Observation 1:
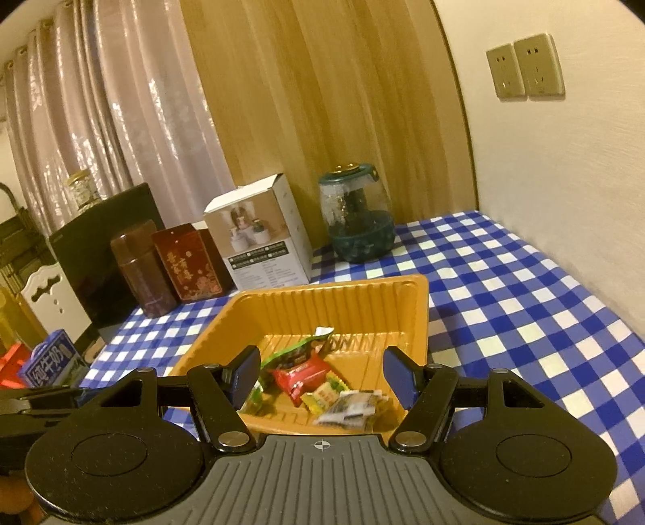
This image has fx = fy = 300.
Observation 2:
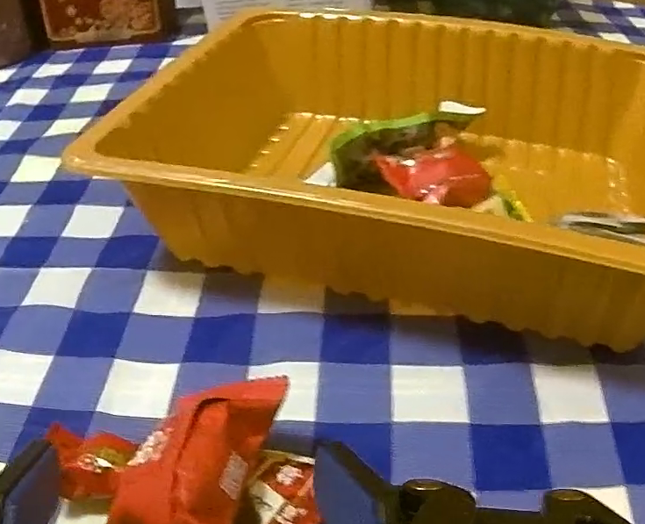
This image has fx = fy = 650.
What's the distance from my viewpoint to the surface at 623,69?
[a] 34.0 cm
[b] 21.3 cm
a

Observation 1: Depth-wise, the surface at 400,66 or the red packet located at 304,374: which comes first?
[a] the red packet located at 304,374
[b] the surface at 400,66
a

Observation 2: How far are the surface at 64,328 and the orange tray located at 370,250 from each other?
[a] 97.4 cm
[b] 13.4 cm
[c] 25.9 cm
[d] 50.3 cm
b

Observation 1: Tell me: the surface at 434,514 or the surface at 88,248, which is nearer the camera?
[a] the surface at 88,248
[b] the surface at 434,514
b

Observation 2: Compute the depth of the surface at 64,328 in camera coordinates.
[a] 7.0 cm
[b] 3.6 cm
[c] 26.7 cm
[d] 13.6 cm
c

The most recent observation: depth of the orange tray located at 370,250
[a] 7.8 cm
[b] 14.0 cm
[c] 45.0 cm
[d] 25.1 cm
d

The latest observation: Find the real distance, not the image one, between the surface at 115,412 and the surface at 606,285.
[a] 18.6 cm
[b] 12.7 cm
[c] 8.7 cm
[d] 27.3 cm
a

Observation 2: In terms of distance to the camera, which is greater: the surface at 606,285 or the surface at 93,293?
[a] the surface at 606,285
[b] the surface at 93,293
b

